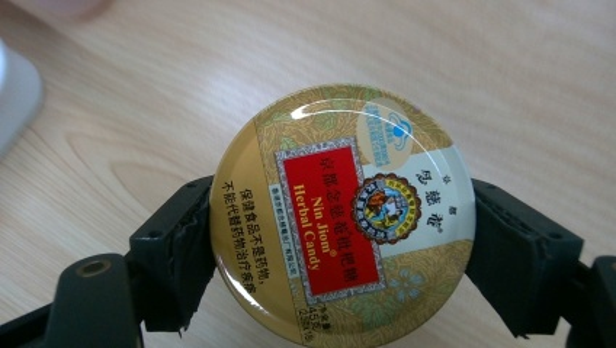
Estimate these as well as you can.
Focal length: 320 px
<question>does the camera sit more than 40 cm from point column 257, row 15
Yes or no?</question>
<answer>No</answer>
<question>Work out how far point column 240, row 206 is from the camera's viewpoint. Use cm. Number only.</question>
<answer>7.8</answer>
<question>Please determine how far apart point column 240, row 206 and point column 37, row 96 are. Use cm. Number only.</question>
<answer>15.5</answer>
<question>Report the depth value at point column 182, row 34. Use cm. Number only.</question>
<answer>17.1</answer>
<question>How far is it from point column 154, row 253 over to point column 310, row 148? Use cm. Number only.</question>
<answer>4.1</answer>
<question>If I'm looking through this camera, how far away is point column 37, row 96? Use cm. Number only.</question>
<answer>16.0</answer>
<question>Tell me the distance from the camera to point column 310, row 148. Use cm. Number only.</question>
<answer>7.8</answer>
